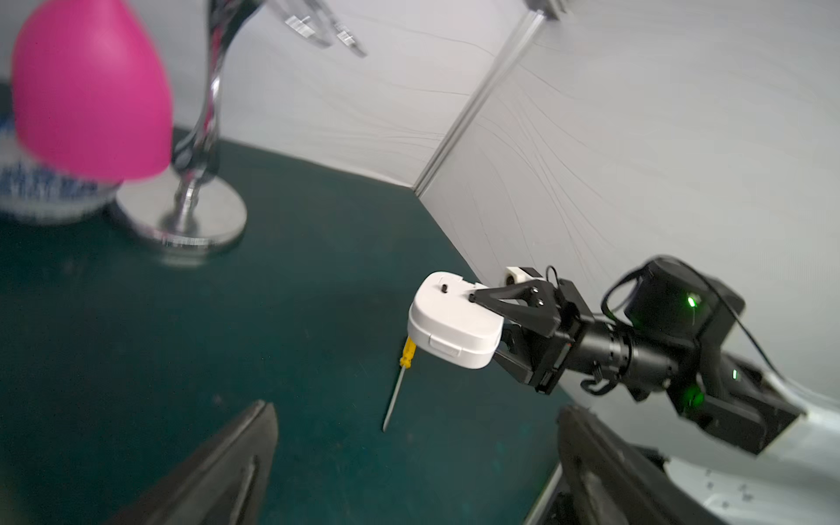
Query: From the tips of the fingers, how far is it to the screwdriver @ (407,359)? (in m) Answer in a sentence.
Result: From the end effector fingertips to the screwdriver @ (407,359) it is 0.352 m.
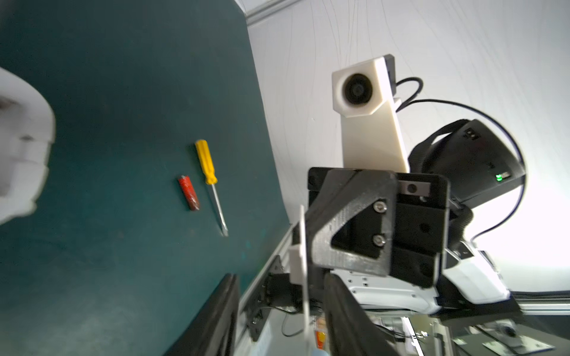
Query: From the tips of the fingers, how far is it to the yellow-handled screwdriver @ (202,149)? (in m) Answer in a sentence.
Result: From the end effector fingertips to the yellow-handled screwdriver @ (202,149) it is 0.270 m.
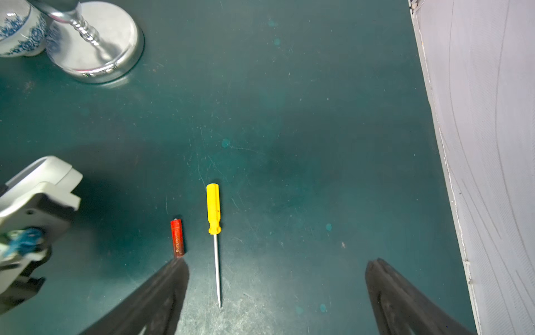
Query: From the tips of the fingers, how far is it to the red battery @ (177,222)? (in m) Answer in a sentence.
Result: From the end effector fingertips to the red battery @ (177,222) it is 0.237 m.
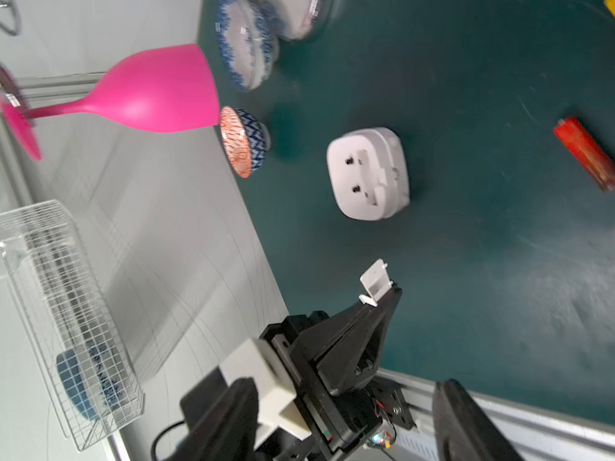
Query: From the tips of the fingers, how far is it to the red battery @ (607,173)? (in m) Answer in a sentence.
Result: From the end effector fingertips to the red battery @ (607,173) it is 0.208 m.
